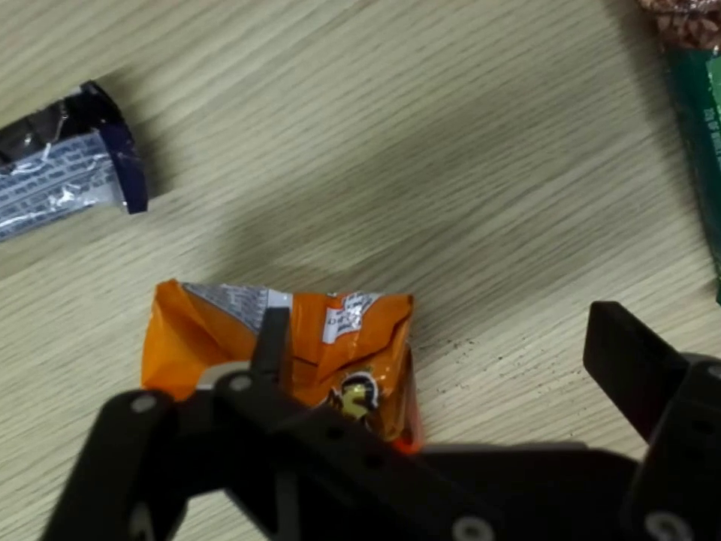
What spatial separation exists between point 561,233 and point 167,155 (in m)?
0.150

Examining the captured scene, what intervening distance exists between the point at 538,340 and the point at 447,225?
0.060m

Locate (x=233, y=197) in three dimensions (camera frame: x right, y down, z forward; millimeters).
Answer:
(-48, -28, 205)

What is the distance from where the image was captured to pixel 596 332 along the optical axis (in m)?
0.158

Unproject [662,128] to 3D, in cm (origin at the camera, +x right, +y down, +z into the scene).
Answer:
(10.7, -5.0, 19.9)

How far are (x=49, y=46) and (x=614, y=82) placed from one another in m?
0.200

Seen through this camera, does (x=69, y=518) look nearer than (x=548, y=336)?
Yes

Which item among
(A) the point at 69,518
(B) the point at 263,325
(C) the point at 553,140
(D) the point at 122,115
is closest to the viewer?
(A) the point at 69,518

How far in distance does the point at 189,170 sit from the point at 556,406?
173 mm

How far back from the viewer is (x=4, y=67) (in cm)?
19.2

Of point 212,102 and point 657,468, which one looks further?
point 212,102

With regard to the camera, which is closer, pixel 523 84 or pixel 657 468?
pixel 657 468

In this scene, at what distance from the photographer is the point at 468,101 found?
19.6 centimetres

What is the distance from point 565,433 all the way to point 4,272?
0.776 feet

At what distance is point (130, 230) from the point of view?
0.208 m

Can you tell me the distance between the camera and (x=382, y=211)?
207mm

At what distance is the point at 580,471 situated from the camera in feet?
0.294

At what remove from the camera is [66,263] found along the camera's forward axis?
21.2 cm

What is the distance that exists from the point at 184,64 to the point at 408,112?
82 mm

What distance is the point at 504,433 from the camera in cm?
23.2

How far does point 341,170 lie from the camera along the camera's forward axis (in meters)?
0.202

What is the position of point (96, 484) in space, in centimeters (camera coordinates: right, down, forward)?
(-4.1, 3.3, 8.3)

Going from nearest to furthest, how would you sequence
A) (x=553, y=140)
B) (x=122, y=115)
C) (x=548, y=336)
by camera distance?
(x=122, y=115), (x=553, y=140), (x=548, y=336)
